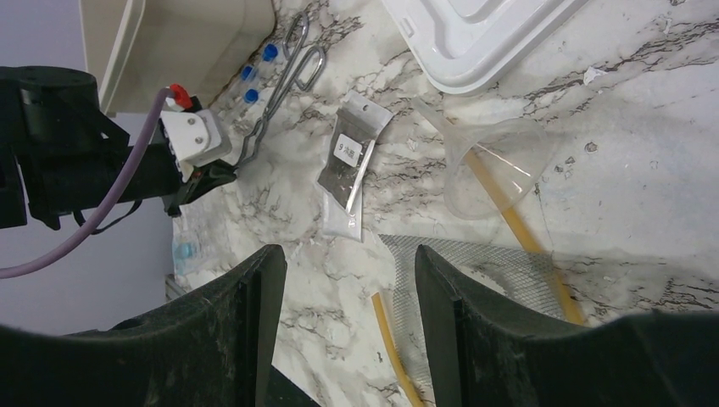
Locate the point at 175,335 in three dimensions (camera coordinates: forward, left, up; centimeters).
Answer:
(6.4, 3.3, -2.3)

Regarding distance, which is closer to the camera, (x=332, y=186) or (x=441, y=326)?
(x=441, y=326)

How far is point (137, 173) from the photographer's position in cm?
35.4

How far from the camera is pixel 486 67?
217 millimetres

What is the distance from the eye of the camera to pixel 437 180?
26.5cm

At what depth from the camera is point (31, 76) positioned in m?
0.286

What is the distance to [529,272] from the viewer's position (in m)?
0.214

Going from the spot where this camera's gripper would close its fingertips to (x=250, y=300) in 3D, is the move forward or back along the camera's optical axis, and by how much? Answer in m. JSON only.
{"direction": "back", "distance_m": 0.047}

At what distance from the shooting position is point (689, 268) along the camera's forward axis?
165 mm

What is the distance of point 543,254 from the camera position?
0.211 meters

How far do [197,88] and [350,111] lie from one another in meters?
0.270

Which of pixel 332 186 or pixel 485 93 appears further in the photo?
pixel 332 186

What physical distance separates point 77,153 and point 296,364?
30.4cm

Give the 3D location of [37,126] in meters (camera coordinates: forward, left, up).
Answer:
(0.290, 0.258, 0.063)

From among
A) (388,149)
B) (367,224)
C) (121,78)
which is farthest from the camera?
(121,78)

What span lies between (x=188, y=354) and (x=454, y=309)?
2.20 inches

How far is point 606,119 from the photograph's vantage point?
18.6cm

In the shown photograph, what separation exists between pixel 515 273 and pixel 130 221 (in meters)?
0.772

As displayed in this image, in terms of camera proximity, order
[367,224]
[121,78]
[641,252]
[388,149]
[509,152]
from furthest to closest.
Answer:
1. [121,78]
2. [367,224]
3. [388,149]
4. [509,152]
5. [641,252]

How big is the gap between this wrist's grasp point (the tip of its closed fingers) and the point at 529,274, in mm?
124

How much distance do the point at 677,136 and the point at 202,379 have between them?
21.0cm

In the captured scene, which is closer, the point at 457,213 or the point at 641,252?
the point at 641,252

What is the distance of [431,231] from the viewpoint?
10.64 inches

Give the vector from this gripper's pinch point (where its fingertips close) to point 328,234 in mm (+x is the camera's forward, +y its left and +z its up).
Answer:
(211, 27, -9)

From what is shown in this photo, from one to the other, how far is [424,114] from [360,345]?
212mm

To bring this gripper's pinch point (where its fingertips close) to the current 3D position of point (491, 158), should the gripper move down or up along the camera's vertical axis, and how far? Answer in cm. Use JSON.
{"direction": "up", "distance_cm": 4.8}

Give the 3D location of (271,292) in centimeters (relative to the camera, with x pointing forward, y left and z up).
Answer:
(12.7, 3.1, -3.0)
